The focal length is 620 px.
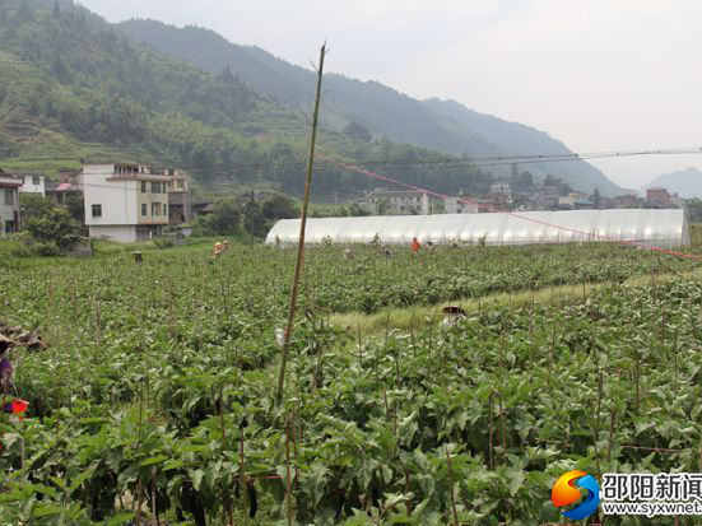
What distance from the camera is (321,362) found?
5786mm

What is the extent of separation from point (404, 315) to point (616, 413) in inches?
303

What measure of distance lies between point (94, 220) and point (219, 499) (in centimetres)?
4704

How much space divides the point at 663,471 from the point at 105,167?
49.2 metres

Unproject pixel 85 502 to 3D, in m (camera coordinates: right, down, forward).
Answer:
(-1.65, 1.49, 3.85)

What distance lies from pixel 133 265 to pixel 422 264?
1071 cm

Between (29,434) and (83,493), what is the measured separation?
23.4 inches

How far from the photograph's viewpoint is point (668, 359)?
609 centimetres

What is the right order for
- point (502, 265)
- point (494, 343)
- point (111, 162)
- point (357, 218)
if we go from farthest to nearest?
point (111, 162) > point (357, 218) > point (502, 265) > point (494, 343)

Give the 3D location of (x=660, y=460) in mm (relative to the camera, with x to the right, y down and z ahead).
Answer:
(1968, 1255, 3910)

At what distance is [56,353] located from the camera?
747 cm

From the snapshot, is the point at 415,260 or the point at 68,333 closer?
the point at 68,333

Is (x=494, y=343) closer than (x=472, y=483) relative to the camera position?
No

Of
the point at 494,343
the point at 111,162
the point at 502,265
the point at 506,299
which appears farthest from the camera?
the point at 111,162

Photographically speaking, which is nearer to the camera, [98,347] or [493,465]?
[493,465]

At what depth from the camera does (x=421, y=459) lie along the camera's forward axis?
3.50m

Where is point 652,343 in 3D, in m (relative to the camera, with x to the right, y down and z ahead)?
(3.04, 0.81, 6.19)

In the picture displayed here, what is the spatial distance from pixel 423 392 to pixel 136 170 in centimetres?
4929

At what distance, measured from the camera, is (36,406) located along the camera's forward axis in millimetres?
6248

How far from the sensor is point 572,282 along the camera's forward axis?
48.5ft

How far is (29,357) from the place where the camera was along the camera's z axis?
24.7 ft

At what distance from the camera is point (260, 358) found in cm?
728

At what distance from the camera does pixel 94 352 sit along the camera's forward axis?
24.7 feet
